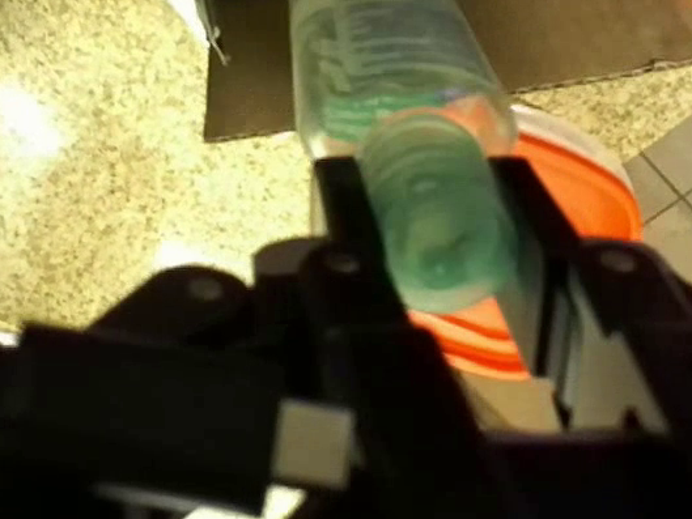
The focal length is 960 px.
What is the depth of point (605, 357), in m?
0.115
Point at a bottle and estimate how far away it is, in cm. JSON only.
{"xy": [387, 58], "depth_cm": 17.6}
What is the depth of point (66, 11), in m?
0.633
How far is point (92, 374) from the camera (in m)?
0.086
